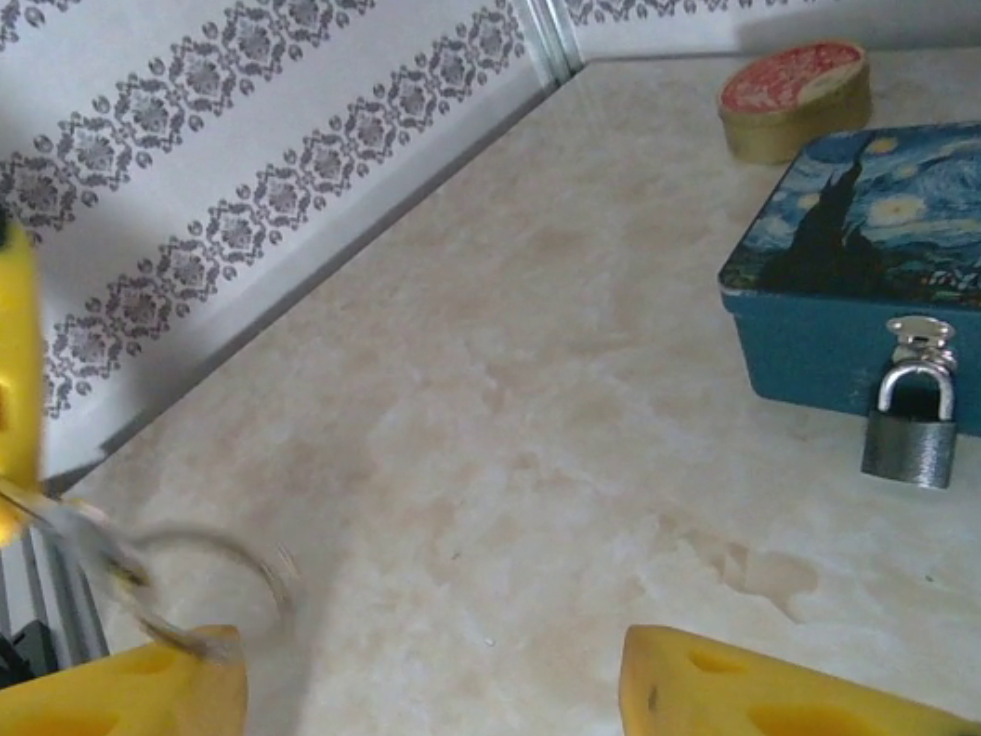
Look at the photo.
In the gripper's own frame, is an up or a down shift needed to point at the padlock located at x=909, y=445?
Down.
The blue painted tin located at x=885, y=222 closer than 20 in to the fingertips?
Yep.
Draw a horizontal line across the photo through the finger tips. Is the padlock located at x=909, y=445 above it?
Yep.
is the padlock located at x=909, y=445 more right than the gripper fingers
Yep.
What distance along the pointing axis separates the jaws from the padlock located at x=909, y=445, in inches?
7.4 in.
